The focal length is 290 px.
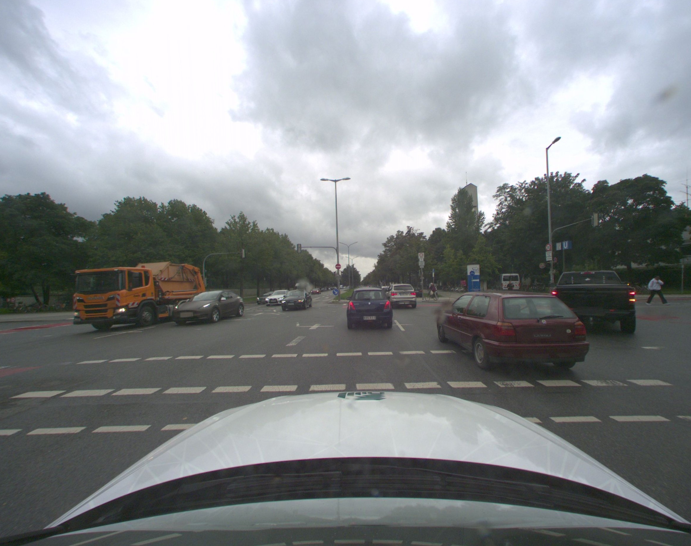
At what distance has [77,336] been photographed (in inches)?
472

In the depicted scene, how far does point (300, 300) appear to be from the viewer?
1973 cm

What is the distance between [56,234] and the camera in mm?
35670

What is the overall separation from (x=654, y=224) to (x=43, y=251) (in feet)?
210

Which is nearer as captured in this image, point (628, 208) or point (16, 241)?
point (628, 208)

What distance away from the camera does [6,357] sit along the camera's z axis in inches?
322

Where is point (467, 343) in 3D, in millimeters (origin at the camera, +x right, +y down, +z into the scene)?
(2488, 1424, 5690)

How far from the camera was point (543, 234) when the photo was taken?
35811 millimetres

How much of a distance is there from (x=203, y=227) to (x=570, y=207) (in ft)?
157

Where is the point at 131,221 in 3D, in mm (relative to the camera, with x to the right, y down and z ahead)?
(-27549, -6433, 38424)

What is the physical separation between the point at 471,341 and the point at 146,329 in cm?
1413

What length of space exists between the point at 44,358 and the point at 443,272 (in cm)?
4880

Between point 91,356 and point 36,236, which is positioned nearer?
point 91,356

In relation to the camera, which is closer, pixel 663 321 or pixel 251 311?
pixel 663 321

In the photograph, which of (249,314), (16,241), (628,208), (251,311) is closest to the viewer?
(249,314)

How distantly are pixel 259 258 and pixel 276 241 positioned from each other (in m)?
11.9

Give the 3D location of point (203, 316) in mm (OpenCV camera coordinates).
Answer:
(-6877, 2123, 14140)

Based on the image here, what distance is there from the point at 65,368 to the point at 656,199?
43.7 metres

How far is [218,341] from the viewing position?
863cm

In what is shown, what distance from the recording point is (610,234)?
28.6 m

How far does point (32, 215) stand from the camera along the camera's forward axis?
1335 inches

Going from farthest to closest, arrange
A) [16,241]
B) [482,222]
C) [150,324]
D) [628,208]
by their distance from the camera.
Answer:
[482,222]
[16,241]
[628,208]
[150,324]

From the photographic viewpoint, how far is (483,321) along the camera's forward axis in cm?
466
